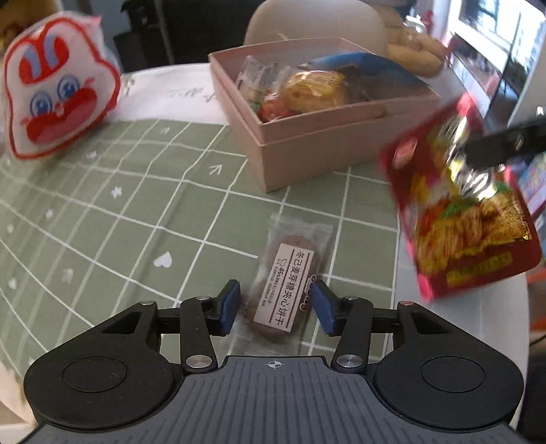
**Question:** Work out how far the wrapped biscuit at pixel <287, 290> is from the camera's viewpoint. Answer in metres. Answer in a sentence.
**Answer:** The wrapped biscuit at pixel <287, 290> is at a depth of 0.164 m.

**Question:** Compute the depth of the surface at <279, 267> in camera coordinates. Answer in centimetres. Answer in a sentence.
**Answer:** Relative to the camera, the surface at <279, 267> sits at a depth of 17.3 cm.

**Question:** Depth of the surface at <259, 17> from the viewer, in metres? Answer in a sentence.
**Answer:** The camera is separated from the surface at <259, 17> by 0.536 m.

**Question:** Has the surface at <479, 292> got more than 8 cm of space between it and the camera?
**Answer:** yes

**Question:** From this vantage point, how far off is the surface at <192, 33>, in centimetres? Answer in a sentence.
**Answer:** The surface at <192, 33> appears at a camera distance of 162.6 cm.

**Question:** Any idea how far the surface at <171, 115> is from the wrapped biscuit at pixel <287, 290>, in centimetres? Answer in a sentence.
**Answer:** The straight-line distance between the surface at <171, 115> and the wrapped biscuit at pixel <287, 290> is 27.5 cm.

